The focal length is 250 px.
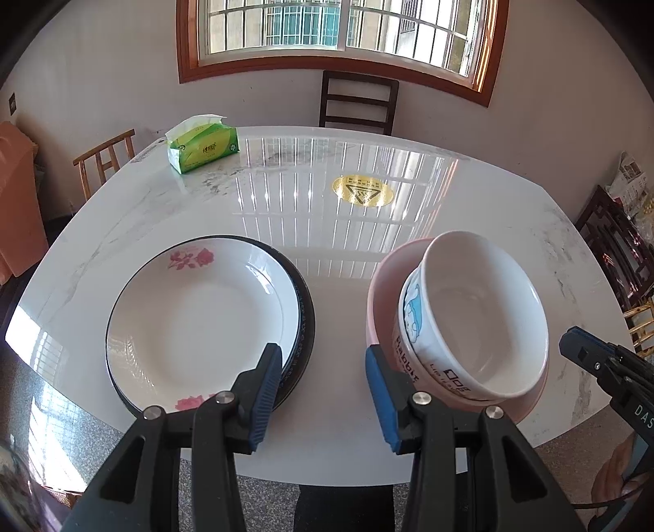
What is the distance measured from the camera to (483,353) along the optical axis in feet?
0.513

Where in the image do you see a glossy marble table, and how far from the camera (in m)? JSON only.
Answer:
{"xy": [327, 228], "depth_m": 0.310}

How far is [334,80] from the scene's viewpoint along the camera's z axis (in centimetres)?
84.8

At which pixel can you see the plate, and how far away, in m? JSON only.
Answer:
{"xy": [196, 323], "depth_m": 0.201}

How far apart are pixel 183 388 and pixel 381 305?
0.160m

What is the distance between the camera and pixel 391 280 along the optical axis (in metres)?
0.162

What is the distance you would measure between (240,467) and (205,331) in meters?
0.118

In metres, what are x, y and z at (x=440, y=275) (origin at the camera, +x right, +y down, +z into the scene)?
(0.082, -0.005, 0.161)

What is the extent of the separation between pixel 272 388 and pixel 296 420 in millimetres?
100

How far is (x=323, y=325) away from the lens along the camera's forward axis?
227mm

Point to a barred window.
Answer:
(335, 24)

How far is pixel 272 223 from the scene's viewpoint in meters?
0.311

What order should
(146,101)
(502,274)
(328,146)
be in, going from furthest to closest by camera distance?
1. (146,101)
2. (328,146)
3. (502,274)

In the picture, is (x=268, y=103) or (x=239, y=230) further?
(x=268, y=103)

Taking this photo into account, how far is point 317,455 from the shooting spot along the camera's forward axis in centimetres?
15.6

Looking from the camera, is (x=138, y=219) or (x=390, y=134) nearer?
(x=138, y=219)

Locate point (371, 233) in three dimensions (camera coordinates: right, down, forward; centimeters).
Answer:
(6.2, -6.3, 31.1)

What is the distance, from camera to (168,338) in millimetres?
188

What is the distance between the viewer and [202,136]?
0.383 meters

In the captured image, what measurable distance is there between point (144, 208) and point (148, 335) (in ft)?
0.891
